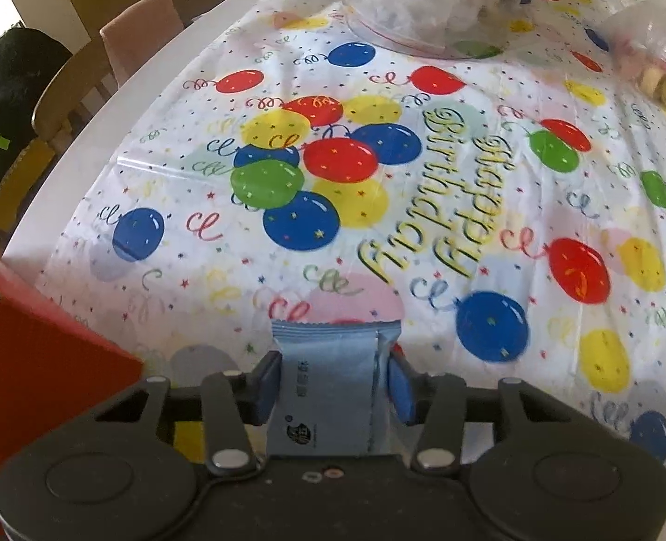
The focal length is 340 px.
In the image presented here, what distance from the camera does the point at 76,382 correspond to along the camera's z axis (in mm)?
129

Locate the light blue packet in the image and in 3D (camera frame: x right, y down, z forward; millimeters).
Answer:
[331, 380], at (-1, 42, 128)

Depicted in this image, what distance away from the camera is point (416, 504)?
1.78 inches

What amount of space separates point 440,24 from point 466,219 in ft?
0.640

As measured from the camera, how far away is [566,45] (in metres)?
0.280

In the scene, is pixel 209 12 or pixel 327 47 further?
pixel 209 12

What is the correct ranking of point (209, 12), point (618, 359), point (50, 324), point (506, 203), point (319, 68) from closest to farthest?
point (50, 324) < point (618, 359) < point (506, 203) < point (319, 68) < point (209, 12)

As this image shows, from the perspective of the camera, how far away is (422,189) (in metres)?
0.209

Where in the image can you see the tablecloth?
(436, 222)

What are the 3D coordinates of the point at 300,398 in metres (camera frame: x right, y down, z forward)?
(-0.013, 0.049, 0.127)

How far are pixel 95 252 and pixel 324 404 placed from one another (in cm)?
21.2

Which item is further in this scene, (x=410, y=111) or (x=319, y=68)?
(x=319, y=68)

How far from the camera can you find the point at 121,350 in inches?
6.41

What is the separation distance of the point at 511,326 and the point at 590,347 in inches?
2.11

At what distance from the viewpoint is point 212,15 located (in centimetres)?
39.5

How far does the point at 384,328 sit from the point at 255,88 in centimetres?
25.0

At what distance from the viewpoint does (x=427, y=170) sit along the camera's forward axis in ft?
0.707

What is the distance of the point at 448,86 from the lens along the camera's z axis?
247mm

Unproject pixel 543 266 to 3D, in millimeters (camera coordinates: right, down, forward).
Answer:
(122, -3, 177)
